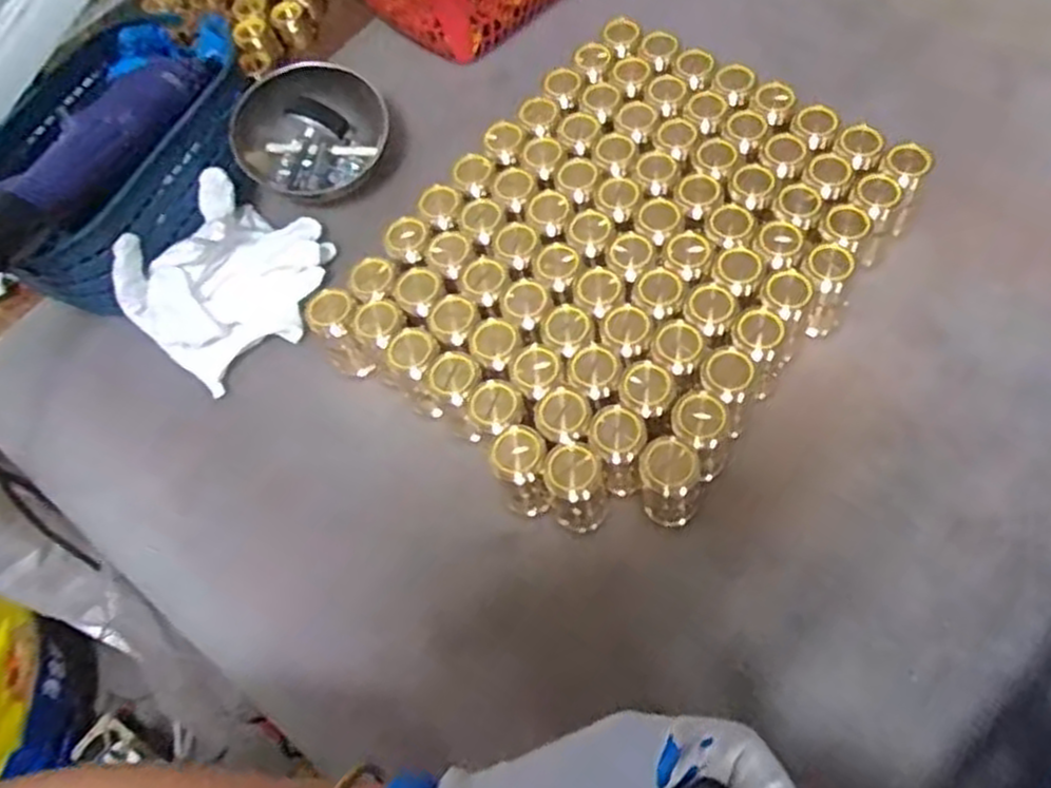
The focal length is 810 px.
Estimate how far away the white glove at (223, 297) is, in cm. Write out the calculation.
Edges: (207, 168), (219, 398)
True size ≈ 15.7 cm
Apparent size = √((219 - 207)² + (398 - 168)²) = 230 px
Depth = focal length · true size / apparent size = 810 · 15.7 / 230 = 55.3 cm
